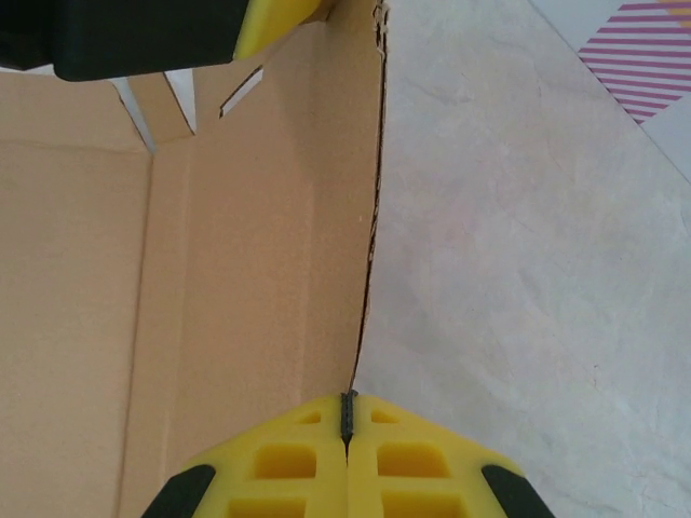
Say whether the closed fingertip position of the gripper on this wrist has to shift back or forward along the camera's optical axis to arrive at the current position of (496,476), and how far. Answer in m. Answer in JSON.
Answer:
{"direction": "back", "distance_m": 0.034}

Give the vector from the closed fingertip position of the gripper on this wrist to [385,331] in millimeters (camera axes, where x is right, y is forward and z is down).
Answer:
(34, 235, 20)

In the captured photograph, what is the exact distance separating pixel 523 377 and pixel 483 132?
207 mm

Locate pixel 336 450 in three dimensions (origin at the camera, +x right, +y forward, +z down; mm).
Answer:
(-1, 66, 30)

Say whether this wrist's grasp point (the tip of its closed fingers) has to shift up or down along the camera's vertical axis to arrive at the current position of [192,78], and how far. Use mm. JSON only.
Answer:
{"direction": "up", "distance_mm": 144}

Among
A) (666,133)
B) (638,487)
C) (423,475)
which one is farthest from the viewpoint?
(666,133)

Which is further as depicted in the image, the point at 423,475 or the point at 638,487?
the point at 638,487

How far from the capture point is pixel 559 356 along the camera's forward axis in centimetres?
33.7

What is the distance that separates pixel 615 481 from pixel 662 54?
336mm

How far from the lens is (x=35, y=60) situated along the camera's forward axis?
0.277 ft

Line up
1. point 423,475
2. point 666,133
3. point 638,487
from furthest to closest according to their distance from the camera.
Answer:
point 666,133 → point 638,487 → point 423,475

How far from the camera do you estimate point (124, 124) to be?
257 mm

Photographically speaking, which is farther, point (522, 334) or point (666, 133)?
point (666, 133)

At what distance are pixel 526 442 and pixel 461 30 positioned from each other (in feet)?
1.170

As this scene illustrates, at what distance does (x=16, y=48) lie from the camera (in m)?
0.081

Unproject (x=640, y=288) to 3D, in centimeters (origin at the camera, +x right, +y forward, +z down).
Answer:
(25.3, 35.4, 2.4)

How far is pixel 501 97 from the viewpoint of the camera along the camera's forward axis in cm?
37.5

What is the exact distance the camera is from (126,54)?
8.5 cm

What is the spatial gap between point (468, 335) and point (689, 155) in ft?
0.828

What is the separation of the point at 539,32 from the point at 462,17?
7.4 cm

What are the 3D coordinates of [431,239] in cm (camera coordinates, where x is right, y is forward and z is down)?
(7.4, 34.5, -1.7)

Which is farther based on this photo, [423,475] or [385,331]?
[385,331]

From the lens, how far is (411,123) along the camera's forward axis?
36.3 cm

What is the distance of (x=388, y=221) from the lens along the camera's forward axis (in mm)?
345

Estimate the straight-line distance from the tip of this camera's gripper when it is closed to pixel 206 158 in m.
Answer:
0.196

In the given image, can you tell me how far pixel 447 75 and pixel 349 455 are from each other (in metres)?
0.378

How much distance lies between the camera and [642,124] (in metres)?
0.379
